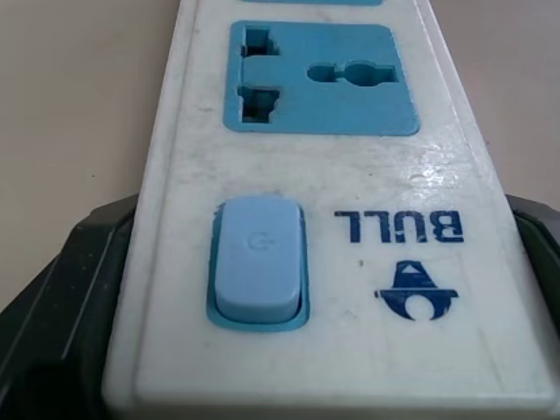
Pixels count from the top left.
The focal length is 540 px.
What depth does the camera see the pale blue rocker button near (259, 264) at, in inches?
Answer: 2.7 inches
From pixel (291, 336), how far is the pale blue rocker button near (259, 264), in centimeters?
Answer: 1.0 centimeters
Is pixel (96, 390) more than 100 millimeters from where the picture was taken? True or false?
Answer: False
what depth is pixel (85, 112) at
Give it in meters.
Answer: 0.134 meters
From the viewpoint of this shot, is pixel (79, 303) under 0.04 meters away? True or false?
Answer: False
